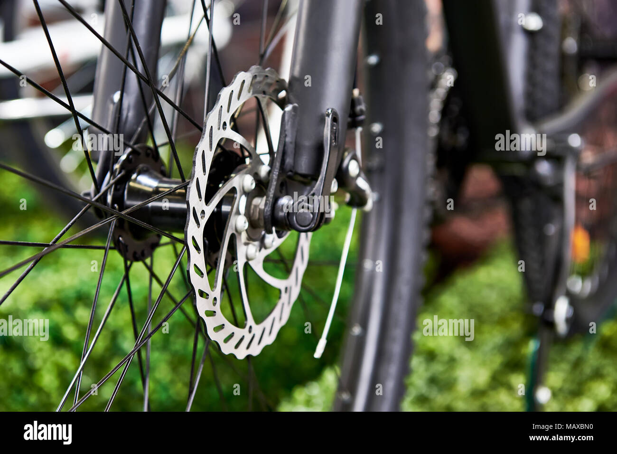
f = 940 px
What would a ruler say the disc brake rotor is, lengthwise? (Unit: centimeters)
Answer: The physical length of the disc brake rotor comes to roughly 15.7 centimeters.
Can you tell me whether the disc brake rotor or the orange reflector is closer to the camera?
Answer: Looking at the disc brake rotor and the orange reflector, the camera sits closer to the disc brake rotor.
Quick check: how far is the orange reflector located at (580,244) from the disc brake rotor located at (237,224)? (Unit: centimeters)
Answer: Straight-line distance, the orange reflector located at (580,244) to the disc brake rotor located at (237,224): 84.1 centimeters.
